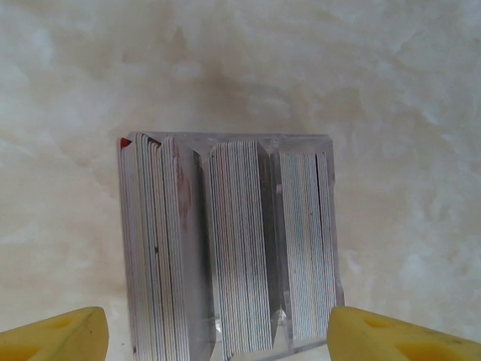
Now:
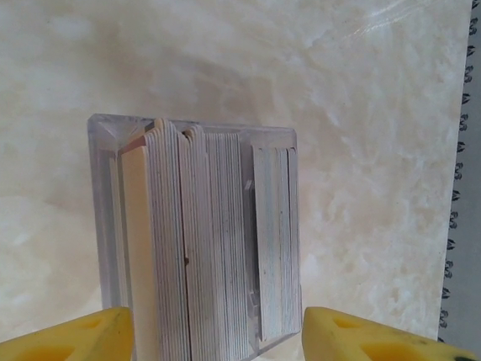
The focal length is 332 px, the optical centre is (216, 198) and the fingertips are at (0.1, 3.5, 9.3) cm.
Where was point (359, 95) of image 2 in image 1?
[460, 90]
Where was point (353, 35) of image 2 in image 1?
[448, 30]
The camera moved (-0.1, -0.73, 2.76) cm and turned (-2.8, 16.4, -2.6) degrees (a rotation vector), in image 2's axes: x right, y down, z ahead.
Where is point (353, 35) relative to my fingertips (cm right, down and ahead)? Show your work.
Same point in image 1: (448, 30)
Lens distortion: small, but the parallax is too slight for a reliable depth
Depth by eye ≈ 24.9 cm
Right of the camera = (x − centre x) × depth ÷ focal length = (353 − 216) × 24.9 ÷ 332 = 10.3 cm
Down from the camera = (y − centre y) × depth ÷ focal length = (35 − 198) × 24.9 ÷ 332 = -12.2 cm
From the fingertips = (right, down, depth) − fingertips = (10.3, -12.2, 24.9) − (0.1, 3.5, 9.3) = (10.2, -15.7, 15.6) cm
If I closed now, would that point be between the fingertips? no
